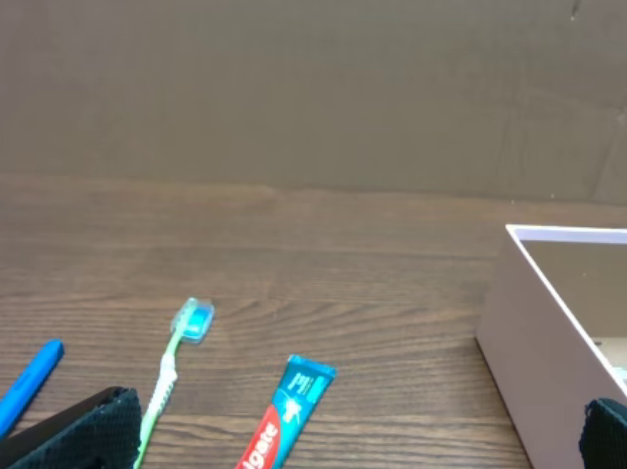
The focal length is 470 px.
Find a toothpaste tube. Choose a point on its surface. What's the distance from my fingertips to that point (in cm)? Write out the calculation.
Where the fingertips would meet: pixel (354, 416), depth ≈ 9.5 cm
Toothpaste tube: pixel (308, 376), depth ≈ 31.5 cm
Ahead = object depth − fingertip depth = 31.5 − 9.5 = 22.0 cm
Right of the fingertips ≈ -3.4 cm
Down from the fingertips ≈ 5.1 cm
Distance = √(ahead² + right² + down²) = √(22.0² + (-3.4)² + 5.1²) = 22.8 cm
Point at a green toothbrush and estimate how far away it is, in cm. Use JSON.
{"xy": [193, 316], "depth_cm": 35.8}
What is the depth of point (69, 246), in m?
0.448
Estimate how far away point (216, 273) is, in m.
0.427
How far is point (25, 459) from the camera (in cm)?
6.4
